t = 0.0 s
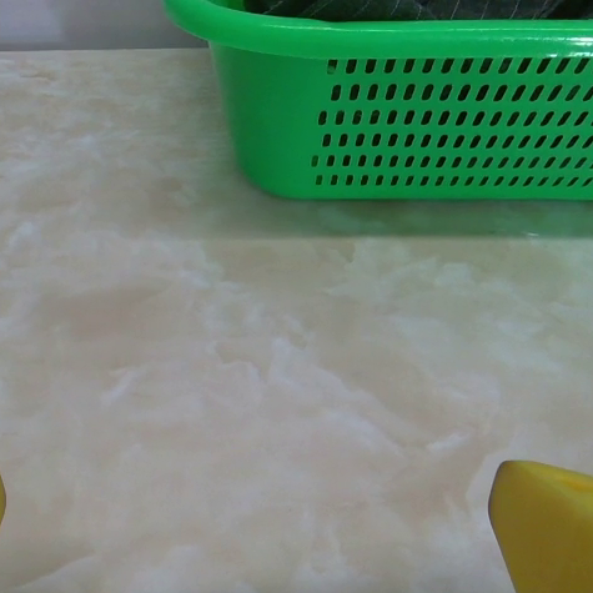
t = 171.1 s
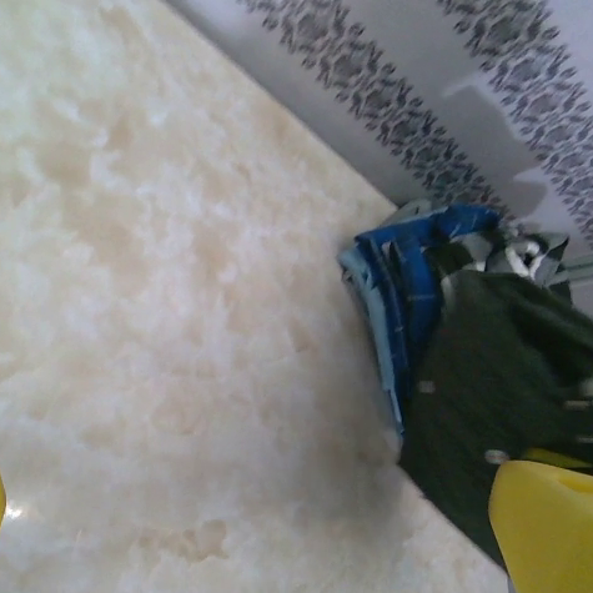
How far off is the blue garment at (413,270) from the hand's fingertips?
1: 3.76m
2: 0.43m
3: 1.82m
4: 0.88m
2
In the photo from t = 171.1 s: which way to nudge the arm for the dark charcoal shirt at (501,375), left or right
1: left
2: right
2
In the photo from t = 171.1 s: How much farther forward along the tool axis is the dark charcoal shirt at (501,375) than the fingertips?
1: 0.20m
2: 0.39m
1
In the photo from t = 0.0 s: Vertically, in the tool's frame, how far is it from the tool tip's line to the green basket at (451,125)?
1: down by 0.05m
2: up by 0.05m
2
